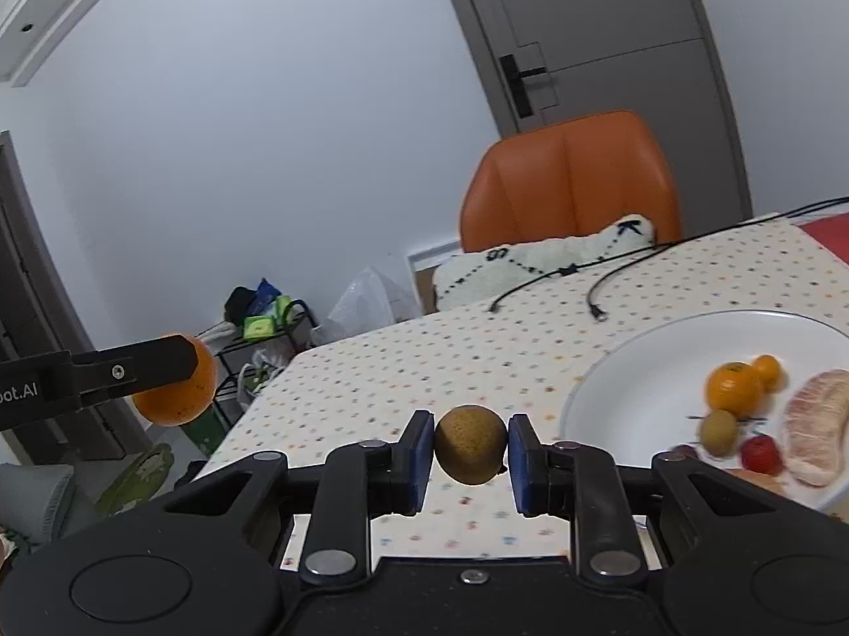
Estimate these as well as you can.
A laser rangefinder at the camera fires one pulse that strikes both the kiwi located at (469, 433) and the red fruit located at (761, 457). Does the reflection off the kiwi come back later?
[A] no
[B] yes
A

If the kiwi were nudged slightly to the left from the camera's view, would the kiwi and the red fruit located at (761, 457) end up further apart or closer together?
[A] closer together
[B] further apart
B

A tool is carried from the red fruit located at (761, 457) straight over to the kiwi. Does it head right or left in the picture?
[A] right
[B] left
B

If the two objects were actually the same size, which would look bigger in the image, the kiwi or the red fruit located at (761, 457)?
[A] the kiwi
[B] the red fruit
A

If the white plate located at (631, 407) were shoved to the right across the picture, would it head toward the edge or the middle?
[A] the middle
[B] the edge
B

